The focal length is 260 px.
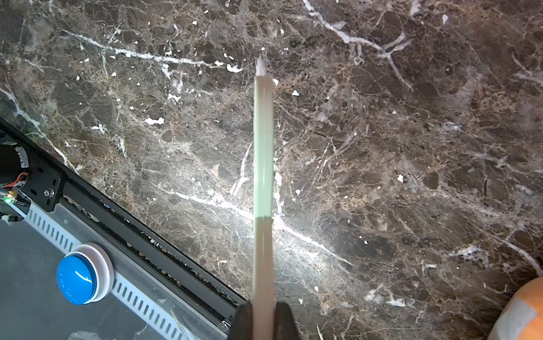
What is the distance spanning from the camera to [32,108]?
1.389 ft

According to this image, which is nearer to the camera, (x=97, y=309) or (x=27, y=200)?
(x=97, y=309)

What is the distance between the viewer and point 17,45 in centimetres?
41.9

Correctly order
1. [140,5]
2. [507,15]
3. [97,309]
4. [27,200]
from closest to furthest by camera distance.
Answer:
[507,15]
[140,5]
[97,309]
[27,200]

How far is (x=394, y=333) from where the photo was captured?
12.39 inches

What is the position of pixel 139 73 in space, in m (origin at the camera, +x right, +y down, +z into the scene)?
(-0.190, -0.128, 0.368)

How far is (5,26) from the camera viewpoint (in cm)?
42.1

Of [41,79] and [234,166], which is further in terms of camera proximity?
[41,79]

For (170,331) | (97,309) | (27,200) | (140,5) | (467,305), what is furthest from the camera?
(27,200)

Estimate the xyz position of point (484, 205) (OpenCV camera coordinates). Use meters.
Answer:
(0.219, 0.034, 0.282)

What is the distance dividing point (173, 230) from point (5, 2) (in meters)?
0.457

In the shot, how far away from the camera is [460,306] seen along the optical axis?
296 millimetres

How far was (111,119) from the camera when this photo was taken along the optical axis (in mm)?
386

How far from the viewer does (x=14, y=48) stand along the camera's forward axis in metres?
0.421

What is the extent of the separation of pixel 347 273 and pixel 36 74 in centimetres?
55.2

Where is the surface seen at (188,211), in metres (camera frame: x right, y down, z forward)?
(-0.118, 0.055, 0.368)

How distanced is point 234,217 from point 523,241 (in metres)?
0.312

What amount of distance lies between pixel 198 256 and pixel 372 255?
229 mm

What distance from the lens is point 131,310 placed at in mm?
404

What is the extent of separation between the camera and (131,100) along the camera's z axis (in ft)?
1.231

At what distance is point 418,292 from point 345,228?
10.0 cm

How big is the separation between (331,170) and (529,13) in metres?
0.229

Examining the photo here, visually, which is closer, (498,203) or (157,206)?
(498,203)
